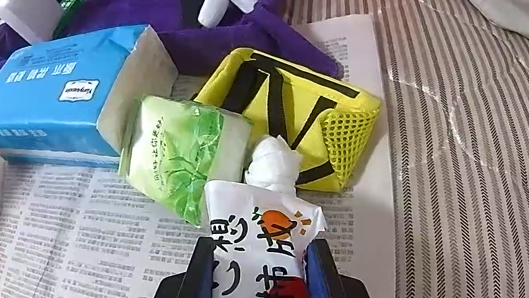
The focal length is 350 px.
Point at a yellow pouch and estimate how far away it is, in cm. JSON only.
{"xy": [326, 118], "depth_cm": 17.6}
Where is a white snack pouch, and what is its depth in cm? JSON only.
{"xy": [262, 230], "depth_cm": 11.7}
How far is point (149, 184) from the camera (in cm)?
17.9
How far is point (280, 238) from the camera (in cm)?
11.7
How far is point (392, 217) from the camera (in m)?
0.172
